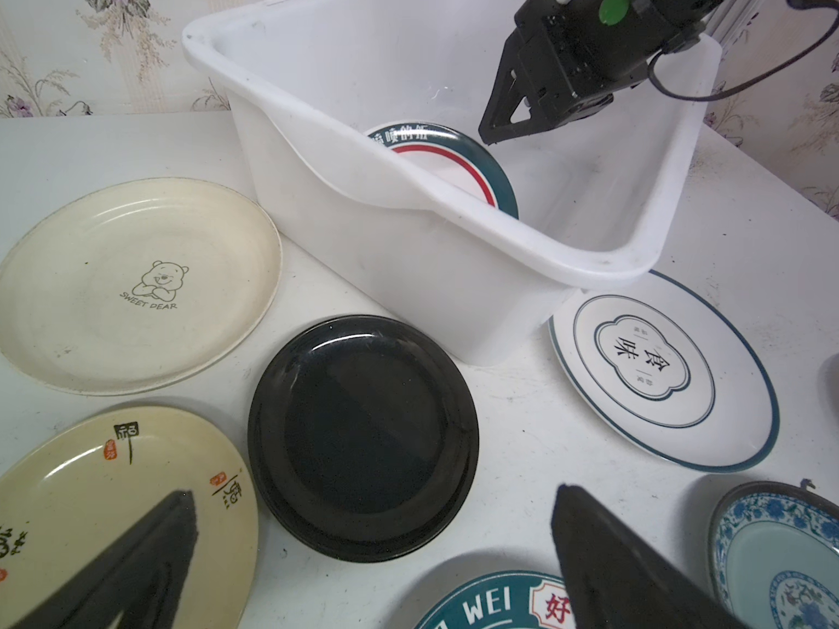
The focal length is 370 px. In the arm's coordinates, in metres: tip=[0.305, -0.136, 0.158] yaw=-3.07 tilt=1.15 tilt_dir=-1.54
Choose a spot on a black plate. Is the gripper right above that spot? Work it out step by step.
Black plate: at (364, 430)
Where the gripper would land: (350, 571)
Error right in the picture ≈ 0.006 m
Error up in the picture ≈ 0.075 m
Picture right, in the arm's axes = (cos(yaw), sin(yaw)) = (cos(-3.07), sin(-3.07)) = (-0.997, -0.072)
Picture up, in the arm's axes = (-sin(yaw), cos(yaw)) = (0.072, -0.997)
Move = error right * picture right + error up * picture up = 0.006 * (-0.997, -0.072) + 0.075 * (0.072, -0.997) = (-0.001, -0.075) m
Target = tip + move = (0.305, -0.136) + (-0.001, -0.075) = (0.304, -0.211) m
Length of the move = sqrt((-0.001)^2 + (-0.075)^2) = 0.075 m
Lined up (within 0.02 m)? 0.075 >= 0.02, so no
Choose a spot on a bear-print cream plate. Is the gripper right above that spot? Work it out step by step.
Bear-print cream plate: at (138, 283)
Where the gripper would land: (350, 571)
Error right in the picture ≈ -0.181 m
Error up in the picture ≈ 0.182 m
Picture right, in the arm's axes = (cos(yaw), sin(yaw)) = (cos(-3.07), sin(-3.07)) = (-0.997, -0.072)
Picture up, in the arm's axes = (-sin(yaw), cos(yaw)) = (0.072, -0.997)
Move = error right * picture right + error up * picture up = -0.181 * (-0.997, -0.072) + 0.182 * (0.072, -0.997) = (0.194, -0.168) m
Target = tip + move = (0.305, -0.136) + (0.194, -0.168) = (0.499, -0.304) m
Length of the move = sqrt(0.194^2 + (-0.168)^2) = 0.257 m
Lined up (within 0.02 m)? 0.257 >= 0.02, so no
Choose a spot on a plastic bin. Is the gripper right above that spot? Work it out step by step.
Plastic bin: at (342, 58)
Where the gripper would land: (350, 571)
Error right in the picture ≈ -0.027 m
Error up in the picture ≈ 0.391 m
Picture right, in the arm's axes = (cos(yaw), sin(yaw)) = (cos(-3.07), sin(-3.07)) = (-0.997, -0.072)
Picture up, in the arm's axes = (-sin(yaw), cos(yaw)) = (0.072, -0.997)
Move = error right * picture right + error up * picture up = -0.027 * (-0.997, -0.072) + 0.391 * (0.072, -0.997) = (0.055, -0.388) m
Target = tip + move = (0.305, -0.136) + (0.055, -0.388) = (0.360, -0.524) m
Length of the move = sqrt(0.055^2 + (-0.388)^2) = 0.392 m
Lined up (within 0.02 m)? 0.392 >= 0.02, so no
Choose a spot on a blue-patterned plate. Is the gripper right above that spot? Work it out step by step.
Blue-patterned plate: at (806, 573)
Where the gripper would land: (350, 571)
Error right in the picture ≈ 0.289 m
Error up in the picture ≈ -0.001 m
Picture right, in the arm's axes = (cos(yaw), sin(yaw)) = (cos(-3.07), sin(-3.07)) = (-0.997, -0.072)
Picture up, in the arm's axes = (-sin(yaw), cos(yaw)) = (0.072, -0.997)
Move = error right * picture right + error up * picture up = 0.289 * (-0.997, -0.072) + (-0.001) * (0.072, -0.997) = (-0.288, -0.020) m
Target = tip + move = (0.305, -0.136) + (-0.288, -0.020) = (0.017, -0.156) m
Length of the move = sqrt((-0.288)^2 + (-0.020)^2) = 0.289 m
Lined up (within 0.02 m)? 0.289 >= 0.02, so no
